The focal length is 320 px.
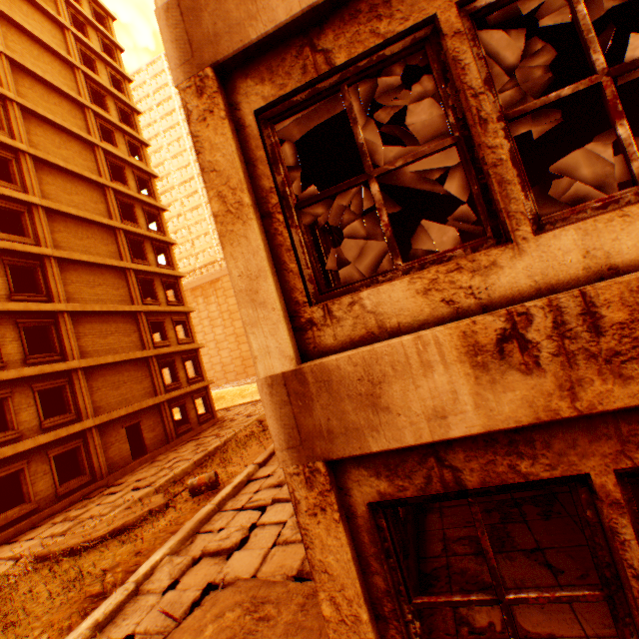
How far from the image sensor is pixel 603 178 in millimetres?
8031

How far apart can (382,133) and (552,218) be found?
3.10 meters

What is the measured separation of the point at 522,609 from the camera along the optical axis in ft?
10.6

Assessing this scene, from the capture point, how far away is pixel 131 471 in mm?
17578

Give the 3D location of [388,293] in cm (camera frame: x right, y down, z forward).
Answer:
(47, -18, 219)

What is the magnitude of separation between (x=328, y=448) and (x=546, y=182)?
975 cm

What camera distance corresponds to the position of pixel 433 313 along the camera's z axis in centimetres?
211

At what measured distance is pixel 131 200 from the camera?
79.4 feet

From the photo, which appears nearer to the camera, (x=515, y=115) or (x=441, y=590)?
(x=515, y=115)

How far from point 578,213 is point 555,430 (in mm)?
1318

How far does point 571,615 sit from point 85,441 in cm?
1974

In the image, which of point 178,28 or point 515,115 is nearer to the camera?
point 515,115

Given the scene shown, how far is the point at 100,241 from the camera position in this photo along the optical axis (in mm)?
20562

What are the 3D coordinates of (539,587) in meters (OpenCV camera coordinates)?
(2.36, 2.87, 3.42)

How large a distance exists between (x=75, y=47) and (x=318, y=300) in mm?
33312

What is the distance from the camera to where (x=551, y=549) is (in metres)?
3.85

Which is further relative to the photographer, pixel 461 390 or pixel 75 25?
pixel 75 25

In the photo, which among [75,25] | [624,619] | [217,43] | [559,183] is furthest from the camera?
[75,25]

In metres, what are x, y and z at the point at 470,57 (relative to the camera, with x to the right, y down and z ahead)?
(0.95, -1.65, 2.01)

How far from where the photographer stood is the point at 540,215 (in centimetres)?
933

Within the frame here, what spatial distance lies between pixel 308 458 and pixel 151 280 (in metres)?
25.0

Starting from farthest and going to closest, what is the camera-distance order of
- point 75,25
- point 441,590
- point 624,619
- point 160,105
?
point 160,105
point 75,25
point 441,590
point 624,619

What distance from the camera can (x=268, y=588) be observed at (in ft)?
14.3
